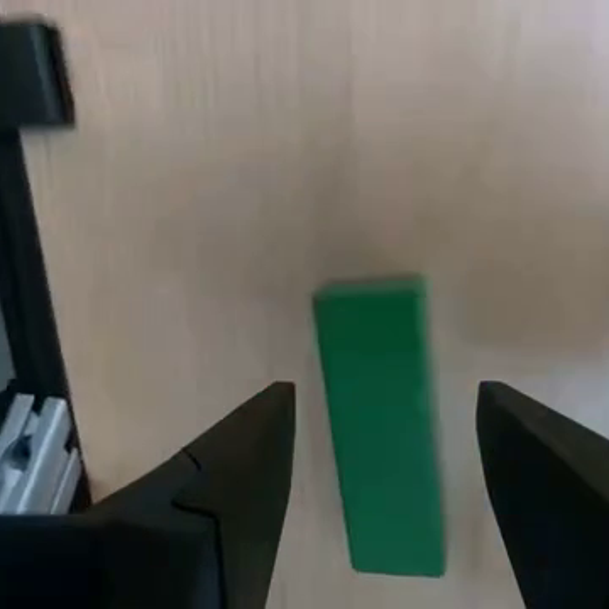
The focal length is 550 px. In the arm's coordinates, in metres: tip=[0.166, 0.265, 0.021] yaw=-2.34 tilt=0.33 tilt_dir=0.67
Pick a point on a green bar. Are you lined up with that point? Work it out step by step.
Green bar: at (371, 313)
Going straight down, the gripper lands at: (403, 376)
Error right in the image ≈ -0.008 m
Error up in the image ≈ 0.014 m
Image right, in the arm's axes = (cos(yaw), sin(yaw)) = (cos(-2.34), sin(-2.34)) = (-0.696, -0.718)
Image up, in the arm's axes = (-sin(yaw), cos(yaw)) = (0.718, -0.696)
Move = error right × image right + error up × image up = -0.008 × (-0.696, -0.718) + 0.014 × (0.718, -0.696) = (0.016, -0.004) m
Target = tip + move = (0.166, 0.265) + (0.016, -0.004) = (0.182, 0.261) m
Distance to move = √(0.016² + (-0.004)²) = 0.016 m
Lined up (within 0.02 m)? 0.016 < 0.02, so yes
